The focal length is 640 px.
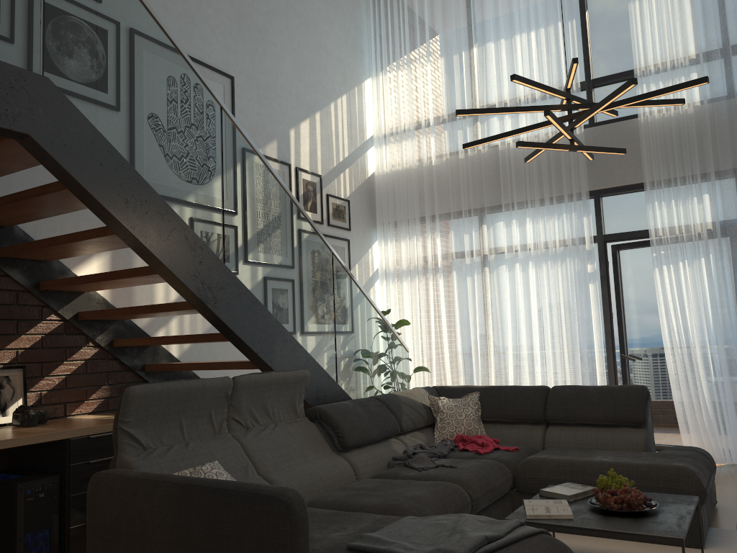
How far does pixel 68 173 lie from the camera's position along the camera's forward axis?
2.69 meters

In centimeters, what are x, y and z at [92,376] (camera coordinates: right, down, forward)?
(-175, 63, 404)

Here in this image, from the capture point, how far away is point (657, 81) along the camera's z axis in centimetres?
571

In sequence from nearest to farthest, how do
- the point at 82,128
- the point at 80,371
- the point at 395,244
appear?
the point at 82,128 → the point at 80,371 → the point at 395,244

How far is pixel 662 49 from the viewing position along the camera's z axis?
573 centimetres

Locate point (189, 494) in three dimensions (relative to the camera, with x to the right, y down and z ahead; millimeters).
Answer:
(-636, 774, 2269)

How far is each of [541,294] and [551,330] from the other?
36cm

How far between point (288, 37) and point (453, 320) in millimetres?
3272

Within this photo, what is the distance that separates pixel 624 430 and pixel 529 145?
219cm

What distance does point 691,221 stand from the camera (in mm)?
5470

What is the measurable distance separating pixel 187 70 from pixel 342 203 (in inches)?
133

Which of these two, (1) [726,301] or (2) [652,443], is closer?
(2) [652,443]

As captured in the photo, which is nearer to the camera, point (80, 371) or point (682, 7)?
point (80, 371)

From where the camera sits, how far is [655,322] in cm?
599

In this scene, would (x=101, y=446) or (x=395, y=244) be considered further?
(x=395, y=244)

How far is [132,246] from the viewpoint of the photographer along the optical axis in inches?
119

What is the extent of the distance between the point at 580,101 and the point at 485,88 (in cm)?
378

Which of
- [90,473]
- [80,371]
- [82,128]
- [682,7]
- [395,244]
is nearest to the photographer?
[82,128]

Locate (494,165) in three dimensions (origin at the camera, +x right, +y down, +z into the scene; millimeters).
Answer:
(1312, -1148, 6630)

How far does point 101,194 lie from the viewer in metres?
2.81

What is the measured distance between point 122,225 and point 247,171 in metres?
0.99

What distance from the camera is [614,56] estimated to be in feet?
20.4

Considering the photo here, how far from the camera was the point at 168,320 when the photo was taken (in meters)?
4.59
